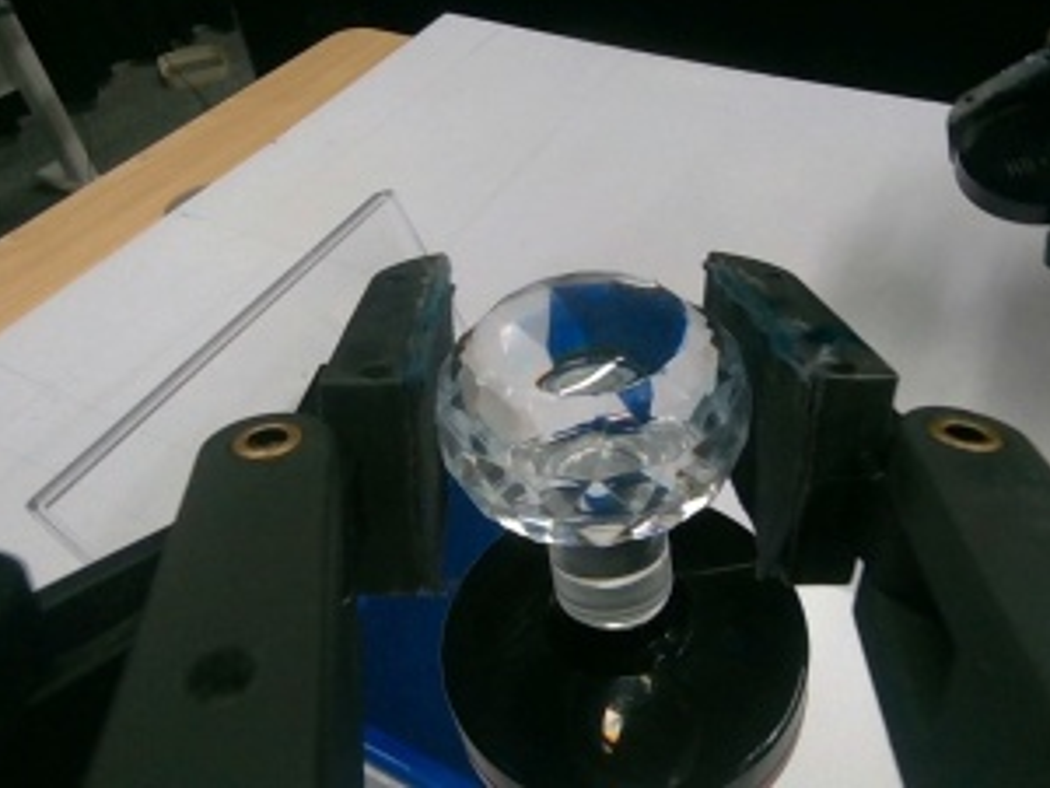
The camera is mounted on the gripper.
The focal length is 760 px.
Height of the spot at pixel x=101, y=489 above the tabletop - 3.3 inches
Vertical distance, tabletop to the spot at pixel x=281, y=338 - 3.1 inches
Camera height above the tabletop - 9.0 inches
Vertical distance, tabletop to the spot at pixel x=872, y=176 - 0.0 inches
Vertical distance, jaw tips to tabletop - 6.0 inches
